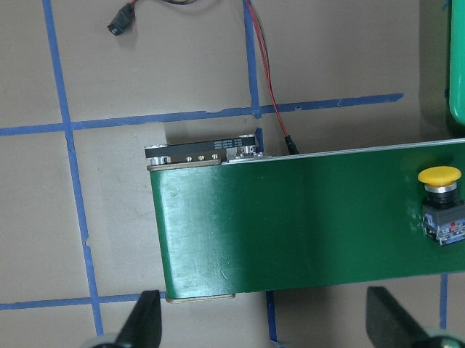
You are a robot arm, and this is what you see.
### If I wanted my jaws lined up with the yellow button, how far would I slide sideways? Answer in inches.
Right: 7.7 inches

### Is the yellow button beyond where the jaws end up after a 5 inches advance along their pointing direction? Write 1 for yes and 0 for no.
1

